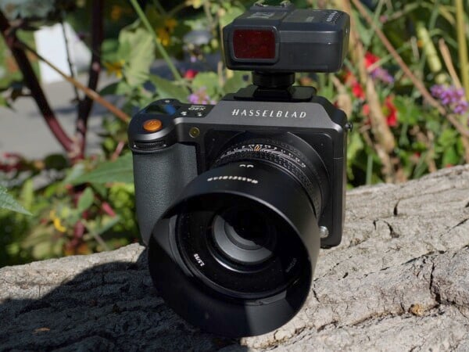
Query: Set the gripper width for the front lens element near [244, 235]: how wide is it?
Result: 4.2cm
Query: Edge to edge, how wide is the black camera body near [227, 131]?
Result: 14.2cm
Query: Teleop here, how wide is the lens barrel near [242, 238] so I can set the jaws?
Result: 9.6cm
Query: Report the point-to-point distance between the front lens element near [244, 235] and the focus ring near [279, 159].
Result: 5.4cm
